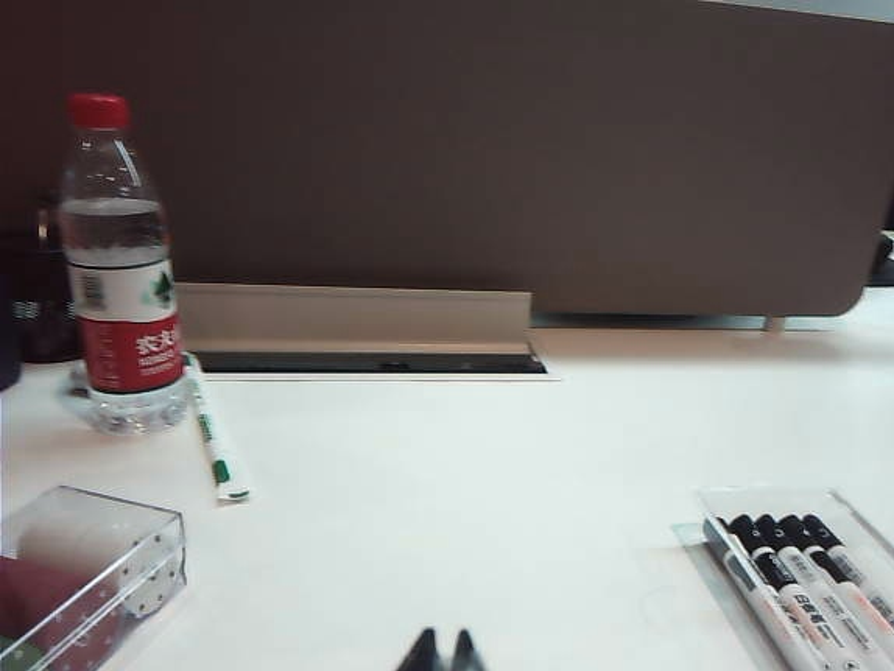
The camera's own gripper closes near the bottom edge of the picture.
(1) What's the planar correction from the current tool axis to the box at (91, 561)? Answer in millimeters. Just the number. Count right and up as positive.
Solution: -186, -154
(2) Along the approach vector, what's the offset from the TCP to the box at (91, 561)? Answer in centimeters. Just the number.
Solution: 17.9
